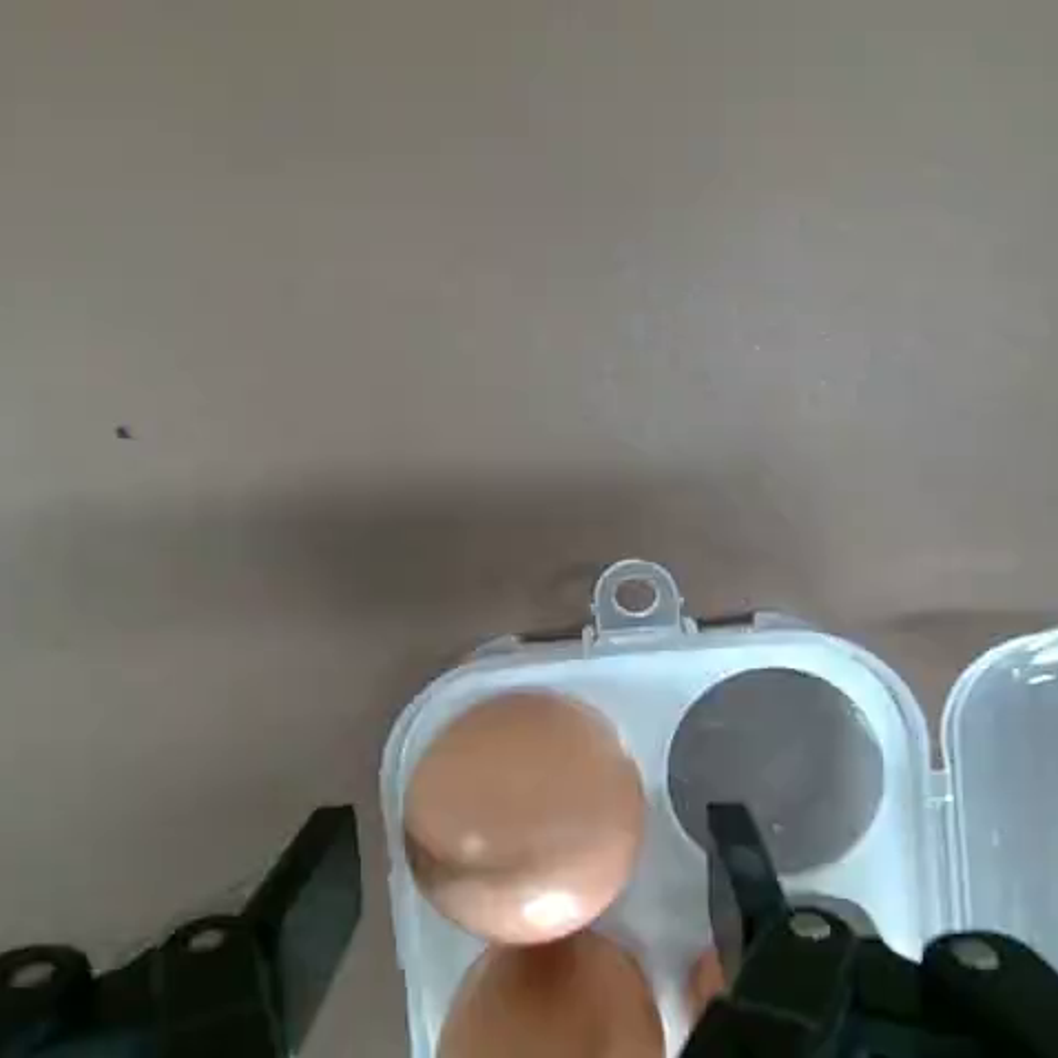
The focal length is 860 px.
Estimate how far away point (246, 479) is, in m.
0.19
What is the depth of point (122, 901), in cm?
19.8
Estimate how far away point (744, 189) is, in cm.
18.6
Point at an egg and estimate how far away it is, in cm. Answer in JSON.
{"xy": [525, 802], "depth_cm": 14.3}
